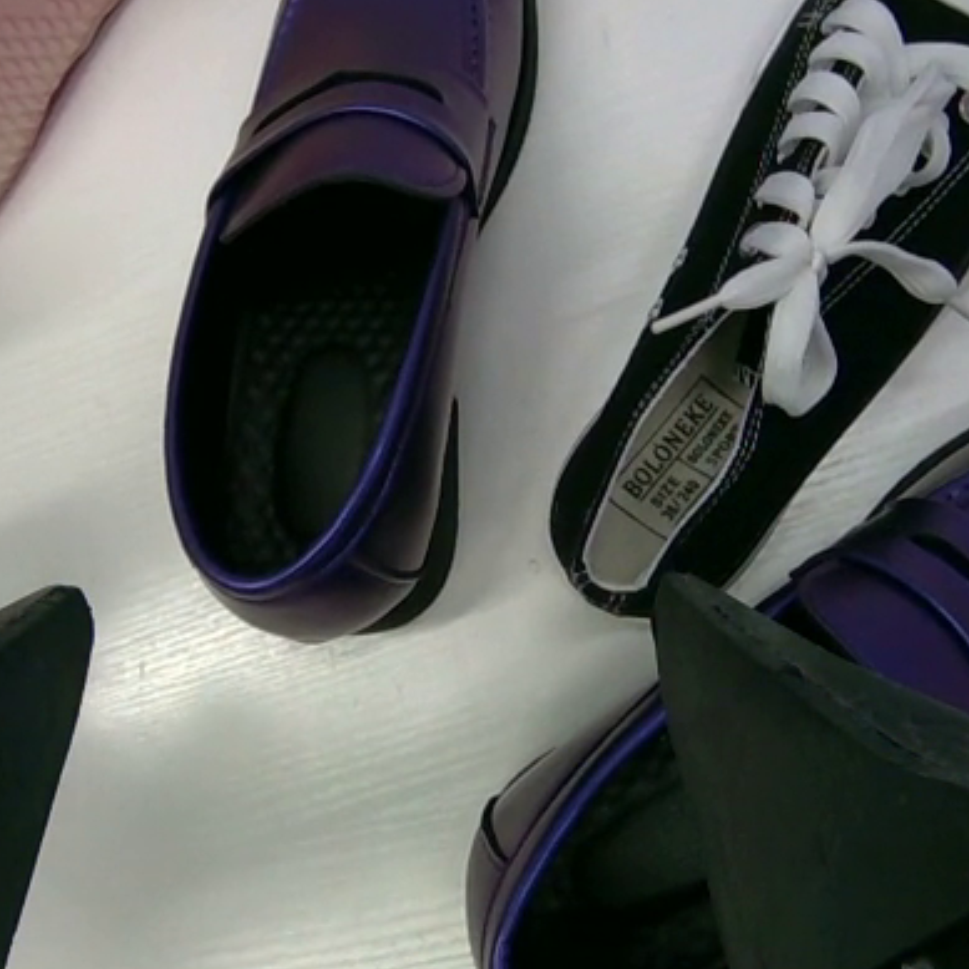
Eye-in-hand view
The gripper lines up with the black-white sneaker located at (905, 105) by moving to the right.
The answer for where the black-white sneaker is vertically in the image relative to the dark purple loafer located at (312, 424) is up.
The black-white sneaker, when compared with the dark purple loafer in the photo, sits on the right.
